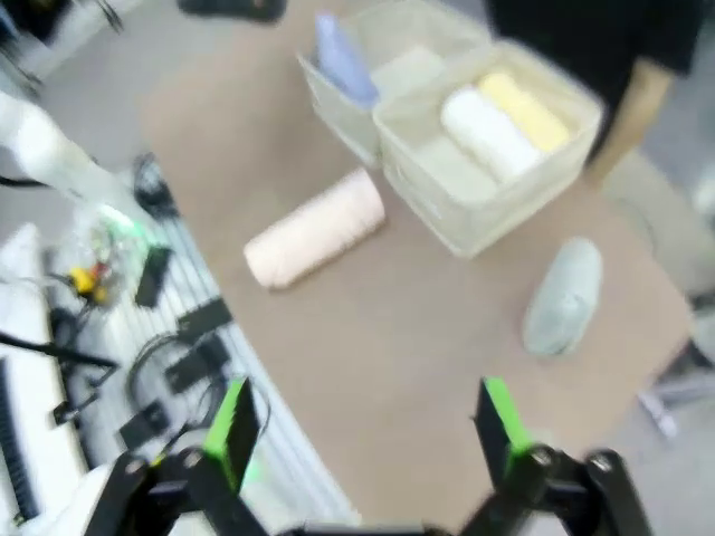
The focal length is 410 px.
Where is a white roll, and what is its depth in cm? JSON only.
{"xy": [326, 226], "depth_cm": 56.7}
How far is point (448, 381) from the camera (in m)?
0.532
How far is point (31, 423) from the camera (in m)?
0.708
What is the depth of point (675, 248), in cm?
136.1
